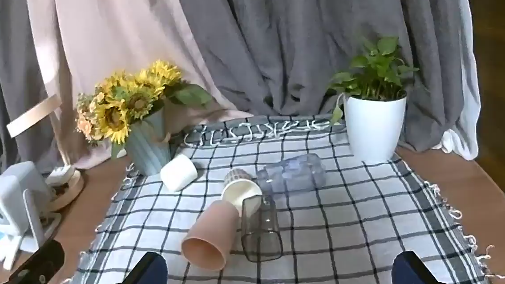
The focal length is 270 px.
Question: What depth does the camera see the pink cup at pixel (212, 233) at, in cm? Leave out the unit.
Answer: 38.4

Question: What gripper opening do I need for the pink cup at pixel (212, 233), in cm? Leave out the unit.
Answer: 6.5

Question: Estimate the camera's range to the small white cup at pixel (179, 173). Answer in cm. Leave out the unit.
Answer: 57.5

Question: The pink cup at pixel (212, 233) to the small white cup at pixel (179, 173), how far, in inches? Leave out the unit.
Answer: 9.5

